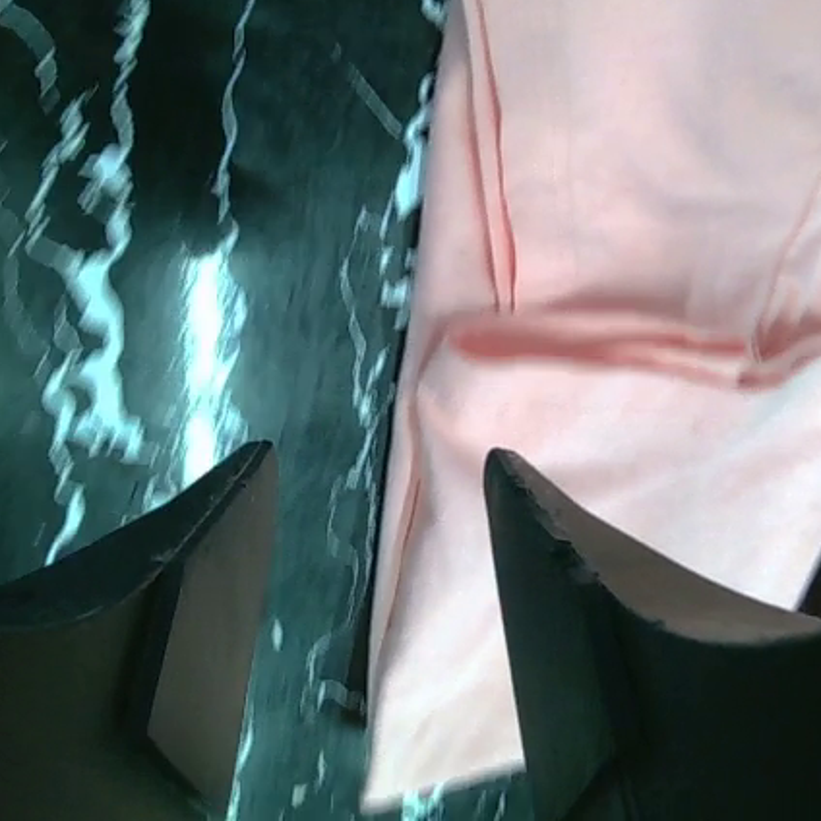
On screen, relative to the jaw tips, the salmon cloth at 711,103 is higher.
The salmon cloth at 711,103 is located 0.175 m from the end effector's fingertips.
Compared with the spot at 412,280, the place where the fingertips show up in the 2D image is lower.
